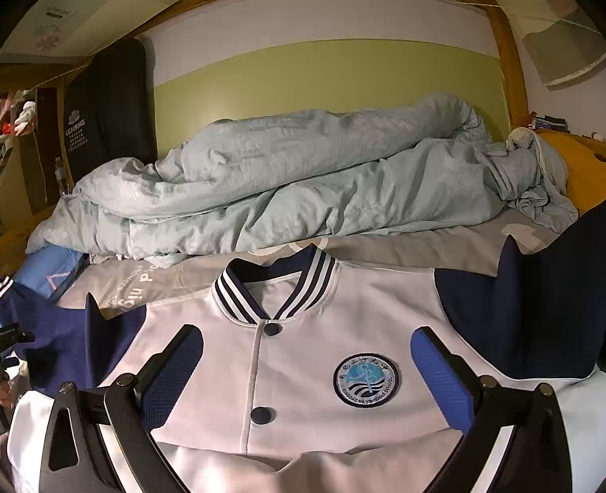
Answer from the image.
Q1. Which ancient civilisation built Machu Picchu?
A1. Machu Picchu was built by the Inca in the fifteenth century.

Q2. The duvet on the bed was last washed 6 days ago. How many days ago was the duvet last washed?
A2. 6 days ago

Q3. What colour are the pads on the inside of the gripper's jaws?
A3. The pads on the gripper's jaws are blue.

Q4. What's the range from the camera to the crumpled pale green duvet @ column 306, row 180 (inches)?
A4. approx. 18.2 inches

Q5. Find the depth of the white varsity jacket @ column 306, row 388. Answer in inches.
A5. approx. 7.5 inches

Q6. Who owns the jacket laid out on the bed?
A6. I can't tell from the photo who owns the jacket.

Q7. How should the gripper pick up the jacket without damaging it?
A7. Pinch the fabric gently, avoiding the buttons and badge.

